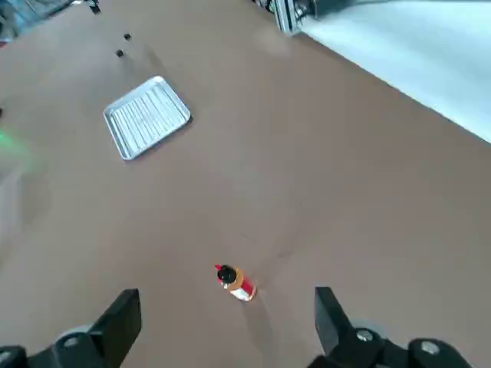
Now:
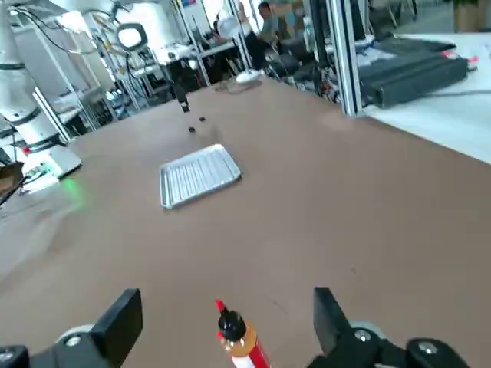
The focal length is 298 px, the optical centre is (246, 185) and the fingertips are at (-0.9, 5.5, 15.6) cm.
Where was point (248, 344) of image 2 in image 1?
[239, 281]
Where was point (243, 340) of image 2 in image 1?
[236, 280]
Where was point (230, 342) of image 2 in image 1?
[227, 284]
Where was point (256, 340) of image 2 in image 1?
[244, 277]
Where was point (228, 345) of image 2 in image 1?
[226, 286]
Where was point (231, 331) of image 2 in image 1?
[227, 279]
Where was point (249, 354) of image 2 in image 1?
[241, 286]
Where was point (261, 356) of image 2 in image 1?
[248, 284]
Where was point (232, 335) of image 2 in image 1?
[228, 280]
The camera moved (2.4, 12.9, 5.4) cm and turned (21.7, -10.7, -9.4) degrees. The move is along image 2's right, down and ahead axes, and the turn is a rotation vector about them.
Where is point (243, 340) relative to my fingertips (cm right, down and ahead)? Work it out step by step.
In image 1: (236, 280)
Lens distortion: small
With the camera's turn undone = (236, 280) rotated by (-21.7, 10.7, 9.4) degrees = (267, 432)
Disparity in y = 432 − 340 = 92 px
Pixels from centre = 432 − 185 = 247 px
Depth = (focal length × move down − pixels from centre × move ahead) / disparity = (298 × 12.9 − 247 × 5.4) / 92 = (3844.2 − 1333.8) / 92 = 2510.4 / 92 = 27.3 cm
Right of the camera = (x − centre x) × depth / focal length = (243 − 246) × 27.3 / 298 = -0.3 cm
Down from the camera = (y − centre y) × depth / focal length = (340 − 185) × 27.3 / 298 = 14.2 cm
From the fingertips = (right, down, depth) − fingertips = (-0.3, 14.2, 27.3) − (-0.9, 5.5, 15.6) = (0.6, 8.7, 11.7) cm
Would closing now pinch that exact spot? no
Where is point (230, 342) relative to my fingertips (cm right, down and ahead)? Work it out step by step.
In image 1: (227, 284)
Lens distortion: small
With the camera's turn undone = (227, 284) rotated by (-21.7, 10.7, 9.4) degrees = (255, 434)
Disparity in y = 434 − 342 = 92 px
Pixels from centre = 434 − 185 = 249 px
Depth = (focal length × move down − pixels from centre × move ahead) / disparity = (298 × 12.9 − 249 × 5.4) / 92 = (3844.2 − 1344.6) / 92 = 2499.6 / 92 = 27.2 cm
Right of the camera ≈ -1.5 cm
Down from the camera ≈ 14.5 cm
From the fingertips = (right, down, depth) − fingertips = (-1.5, 14.5, 27.2) − (-0.9, 5.5, 15.6) = (-0.6, 9.0, 11.6) cm
Would closing now pinch that exact spot? no
